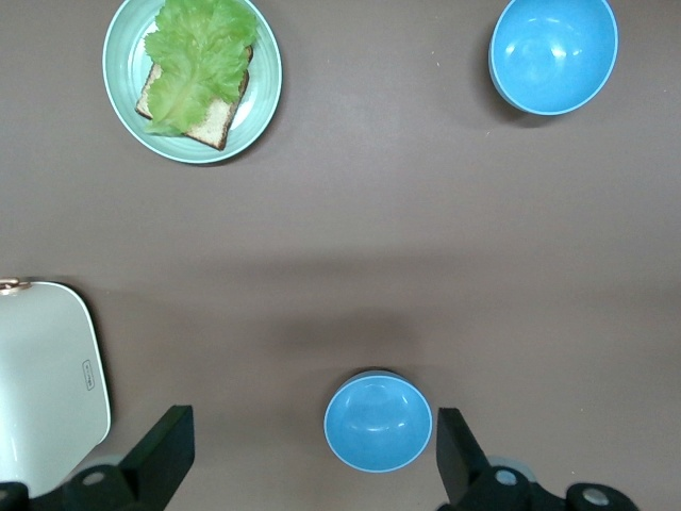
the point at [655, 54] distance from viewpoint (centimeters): 47.7
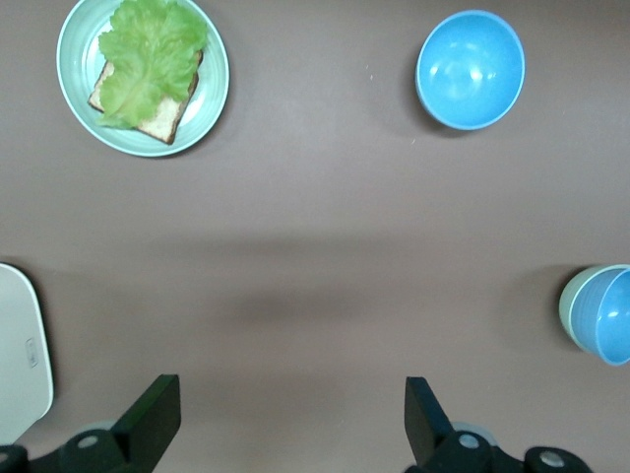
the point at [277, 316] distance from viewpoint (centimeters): 54.9
